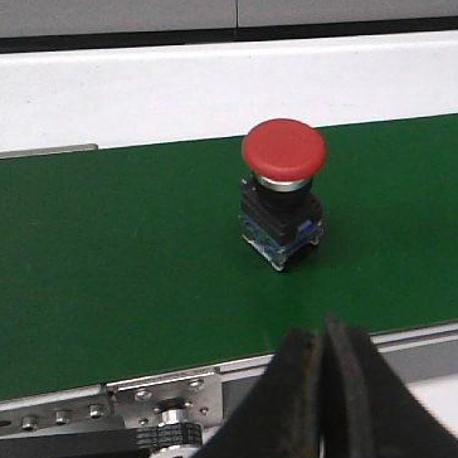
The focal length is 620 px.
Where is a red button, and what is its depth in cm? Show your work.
Pixel: (282, 149)
Edges: (242, 149), (325, 149)
Span in the image = 325 - 242 = 83 px
Real span ~ 3.6 cm
Depth = focal length * real span / span in the image = 620 * 3.6 / 83 = 26.9 cm
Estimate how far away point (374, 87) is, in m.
0.528
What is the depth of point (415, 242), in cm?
34.7
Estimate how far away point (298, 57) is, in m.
0.545
